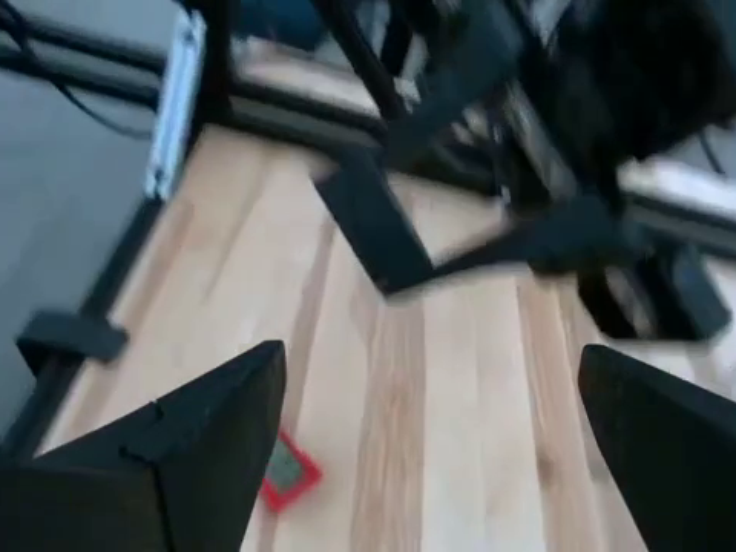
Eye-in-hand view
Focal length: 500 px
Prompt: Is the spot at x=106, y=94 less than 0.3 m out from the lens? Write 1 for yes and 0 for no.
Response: 0

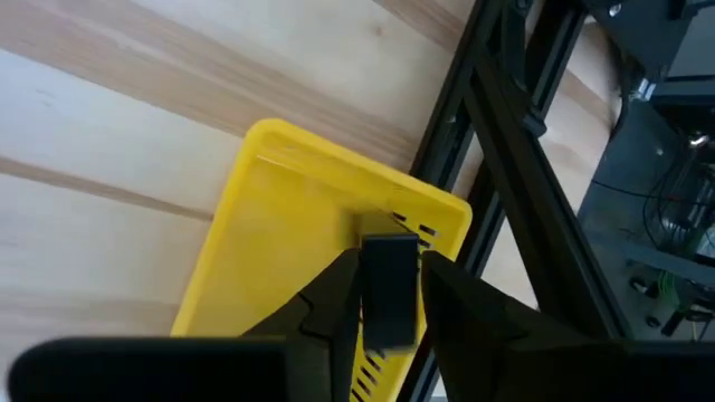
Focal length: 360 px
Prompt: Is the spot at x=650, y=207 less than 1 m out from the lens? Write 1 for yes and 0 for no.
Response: 0

